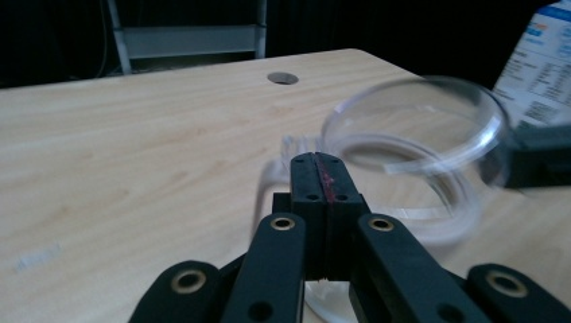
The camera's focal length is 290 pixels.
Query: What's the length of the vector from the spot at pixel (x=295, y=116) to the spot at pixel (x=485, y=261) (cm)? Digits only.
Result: 24.4
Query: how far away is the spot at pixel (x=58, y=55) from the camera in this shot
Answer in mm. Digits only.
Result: 1190
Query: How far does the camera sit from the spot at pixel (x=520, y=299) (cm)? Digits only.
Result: 4.7
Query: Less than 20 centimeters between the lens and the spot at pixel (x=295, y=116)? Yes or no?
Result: no
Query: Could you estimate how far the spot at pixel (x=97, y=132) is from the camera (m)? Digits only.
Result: 0.298
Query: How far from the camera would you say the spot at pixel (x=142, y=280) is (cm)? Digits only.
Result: 18.4
